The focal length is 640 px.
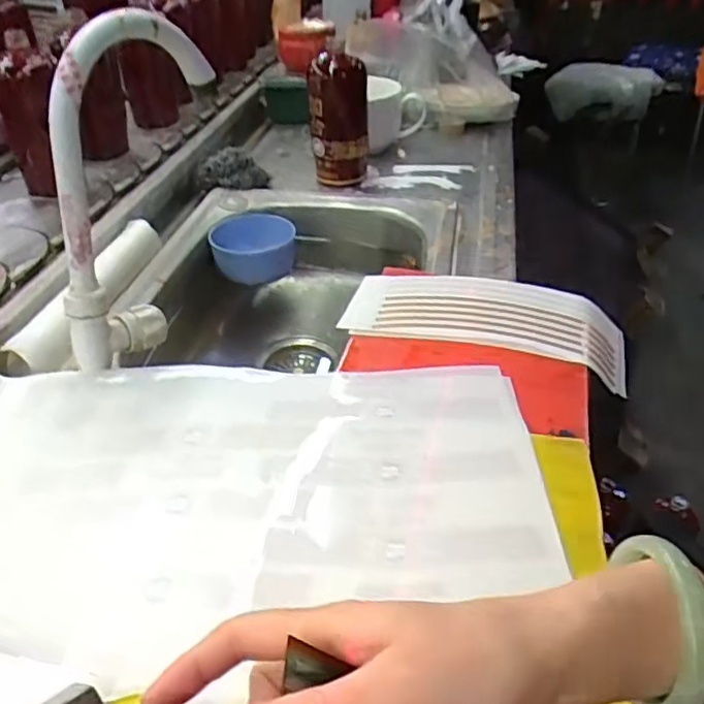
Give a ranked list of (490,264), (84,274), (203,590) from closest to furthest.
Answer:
(203,590), (84,274), (490,264)

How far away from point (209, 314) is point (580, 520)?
54.8 centimetres

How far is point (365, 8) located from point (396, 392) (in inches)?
42.91

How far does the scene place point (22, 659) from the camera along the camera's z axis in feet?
1.146

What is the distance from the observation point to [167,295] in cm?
81.0

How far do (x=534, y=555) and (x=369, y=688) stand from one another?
23.2 cm

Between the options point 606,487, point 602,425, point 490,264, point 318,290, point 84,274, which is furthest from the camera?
point 602,425

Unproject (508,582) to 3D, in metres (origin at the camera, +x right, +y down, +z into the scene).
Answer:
(0.099, 0.146, 0.406)

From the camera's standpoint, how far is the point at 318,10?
1518 mm

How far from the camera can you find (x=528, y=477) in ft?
1.527

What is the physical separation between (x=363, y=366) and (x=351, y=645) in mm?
354

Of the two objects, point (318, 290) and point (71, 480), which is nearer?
point (71, 480)

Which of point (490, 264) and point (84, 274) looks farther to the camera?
point (490, 264)

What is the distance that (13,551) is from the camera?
431mm

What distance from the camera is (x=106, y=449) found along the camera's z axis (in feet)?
1.628

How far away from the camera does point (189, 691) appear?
25.8 cm

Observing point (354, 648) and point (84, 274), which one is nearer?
point (354, 648)

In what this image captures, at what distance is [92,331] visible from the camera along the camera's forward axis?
535 mm

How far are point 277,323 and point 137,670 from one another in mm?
553

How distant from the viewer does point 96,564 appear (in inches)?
16.62

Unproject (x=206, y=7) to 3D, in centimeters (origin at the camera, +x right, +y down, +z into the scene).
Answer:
(-25.1, -59.5, 111.0)

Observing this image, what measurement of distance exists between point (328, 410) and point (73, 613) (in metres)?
0.231

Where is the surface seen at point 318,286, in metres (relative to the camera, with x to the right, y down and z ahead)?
(-0.046, -0.089, 0.873)
